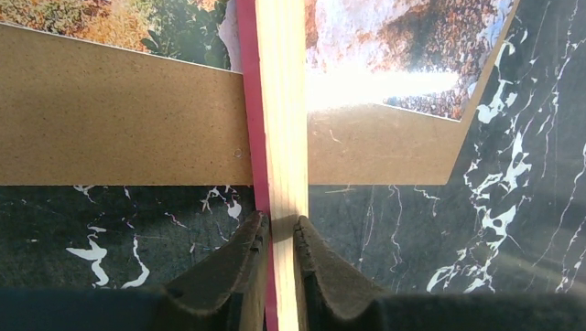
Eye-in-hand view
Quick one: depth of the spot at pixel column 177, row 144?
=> approx. 13.9 centimeters
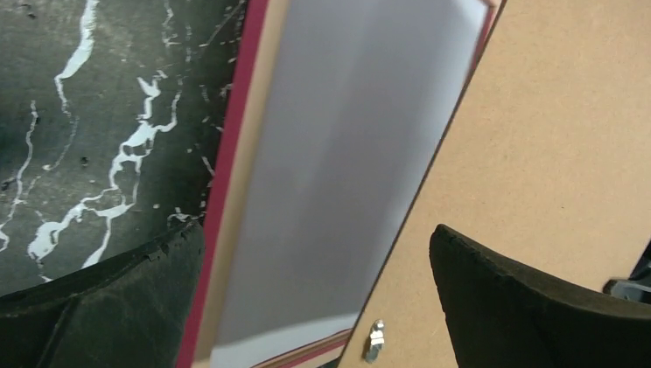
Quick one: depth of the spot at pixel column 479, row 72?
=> approx. 16.4 centimeters
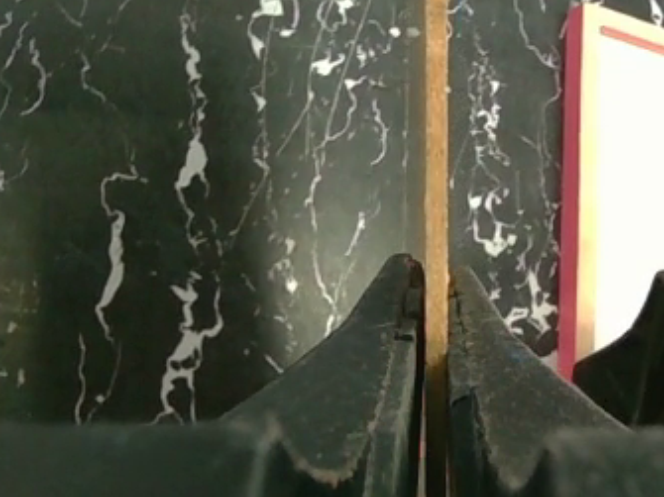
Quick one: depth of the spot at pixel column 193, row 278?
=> approx. 46.3 centimeters
